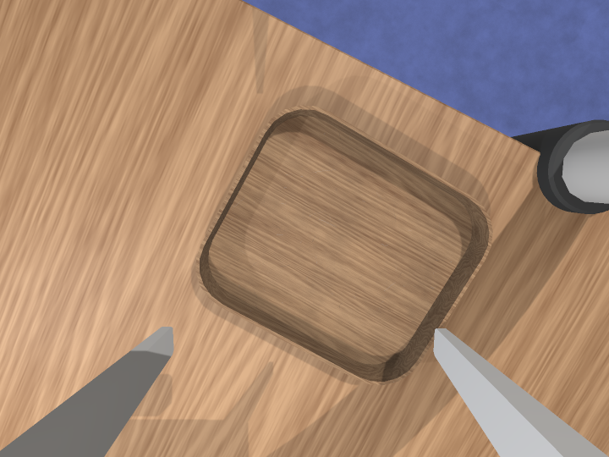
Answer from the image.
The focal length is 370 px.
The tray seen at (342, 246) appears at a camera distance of 37.8 cm.
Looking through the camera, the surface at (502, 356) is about 39.9 cm away.
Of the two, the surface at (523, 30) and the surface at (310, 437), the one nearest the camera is the surface at (310, 437).
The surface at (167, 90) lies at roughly 36.0 cm from the camera.
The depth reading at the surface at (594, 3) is 109.9 cm.
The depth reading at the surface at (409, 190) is 37.2 cm.
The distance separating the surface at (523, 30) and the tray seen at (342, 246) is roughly 113.0 cm.
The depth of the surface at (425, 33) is 110.4 cm.
